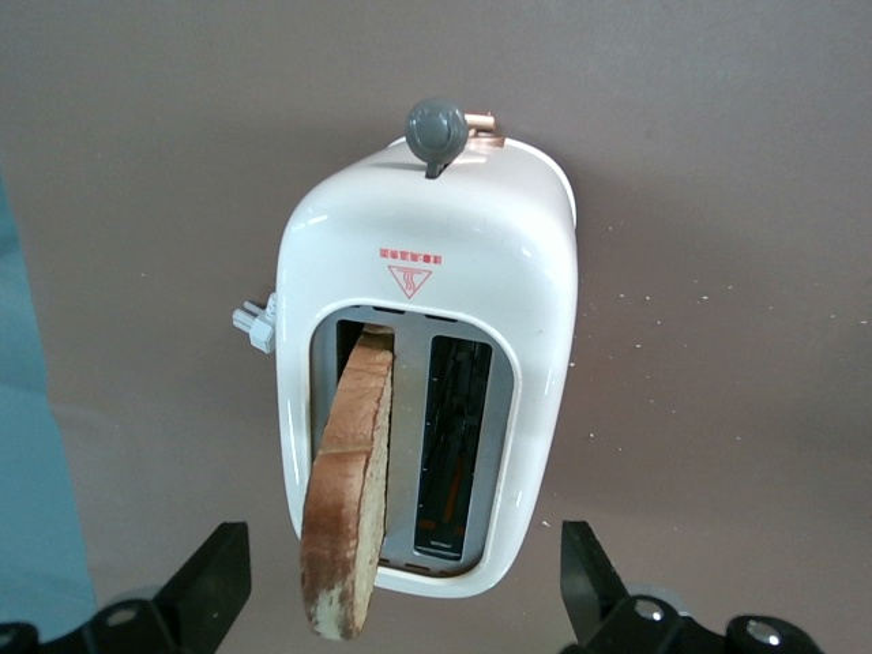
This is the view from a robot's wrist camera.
Question: Question for the scene: gripper goes 19 mm ahead in its facing direction — is the white toaster located at column 425, row 263 still beyond it?
Answer: yes

Question: How much should the hand move up or down, in its own frame, to line up with the white toaster located at column 425, row 263?
Answer: up 85 mm

